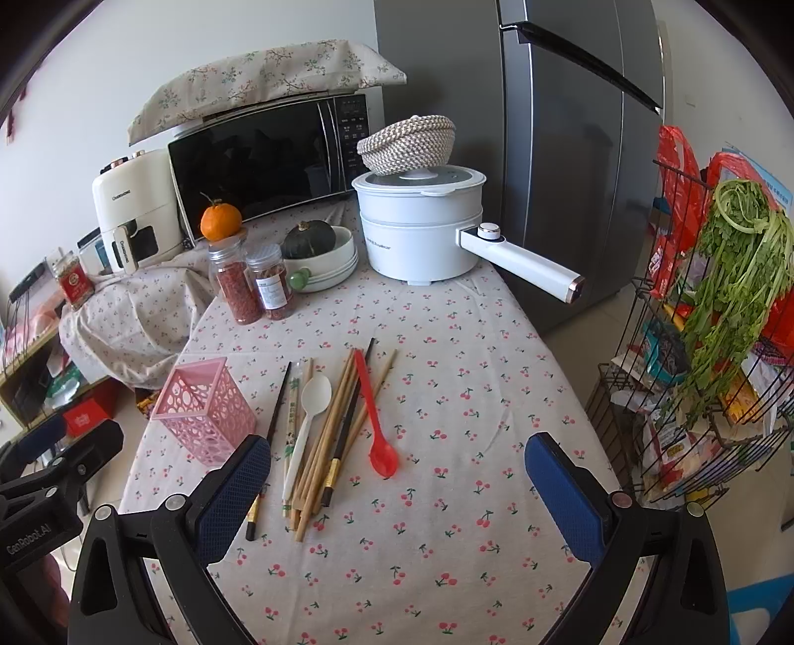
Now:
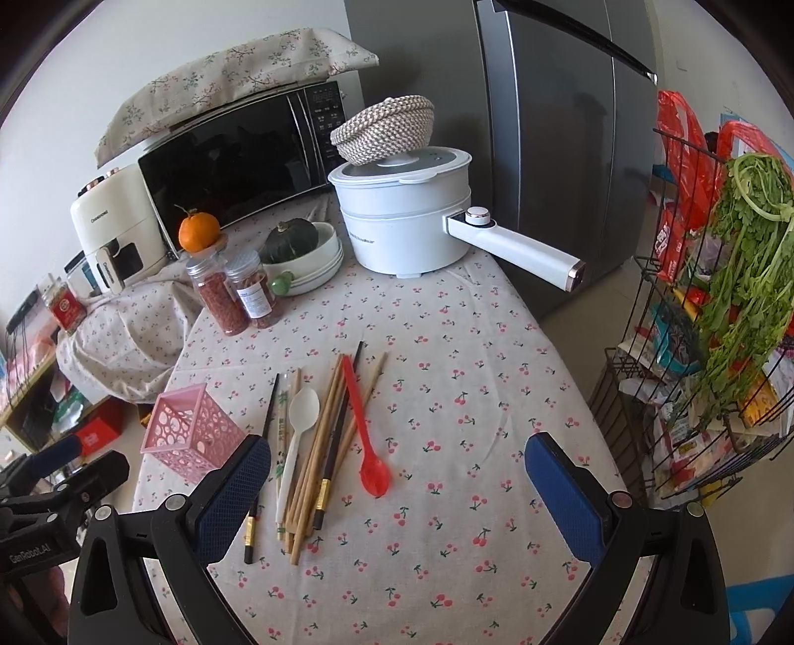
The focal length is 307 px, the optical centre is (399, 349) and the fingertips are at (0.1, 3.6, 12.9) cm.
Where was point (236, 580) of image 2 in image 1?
[235, 557]
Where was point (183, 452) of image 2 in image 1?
[196, 420]
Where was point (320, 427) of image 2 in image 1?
[332, 412]
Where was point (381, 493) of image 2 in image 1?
[389, 475]
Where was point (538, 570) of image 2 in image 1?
[538, 552]
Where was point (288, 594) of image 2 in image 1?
[289, 572]
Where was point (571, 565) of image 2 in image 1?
[569, 549]
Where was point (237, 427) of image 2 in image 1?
[248, 407]
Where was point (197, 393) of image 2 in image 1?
[216, 366]
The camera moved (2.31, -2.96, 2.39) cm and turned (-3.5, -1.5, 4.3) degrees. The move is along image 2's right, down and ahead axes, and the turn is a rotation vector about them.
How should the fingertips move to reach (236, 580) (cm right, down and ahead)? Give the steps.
Same point in image 1: (235, 557)
Lens distortion: too large to triangulate
Estimated depth ≈ 20.5 cm
Right of the camera ≈ -16.1 cm
Down from the camera ≈ 22.9 cm
From the fingertips = (right, down, depth) − fingertips = (-16.1, 22.9, 20.5) − (0.1, 3.6, 12.9) = (-16.2, 19.3, 7.6) cm
If I closed now, would that point be between the fingertips? no
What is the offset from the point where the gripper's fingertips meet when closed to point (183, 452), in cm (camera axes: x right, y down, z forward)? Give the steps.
Same point in image 1: (196, 420)
Lens distortion: too large to triangulate
Estimated depth ≈ 22.0 cm
Right of the camera ≈ -20.0 cm
Down from the camera ≈ 9.6 cm
From the fingertips = (right, down, depth) − fingertips = (-20.0, 9.6, 22.0) − (0.1, 3.6, 12.9) = (-20.1, 6.0, 9.1) cm
If I closed now, would that point be between the fingertips? no
